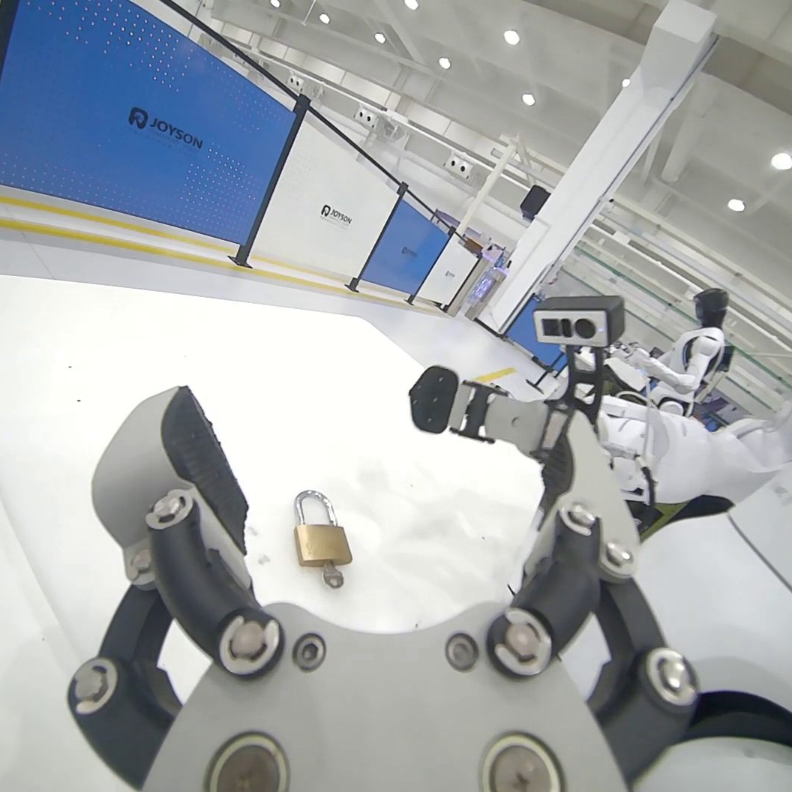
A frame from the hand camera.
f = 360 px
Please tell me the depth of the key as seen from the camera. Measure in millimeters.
It's 291 mm away.
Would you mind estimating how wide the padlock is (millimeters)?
Probably around 46 mm.
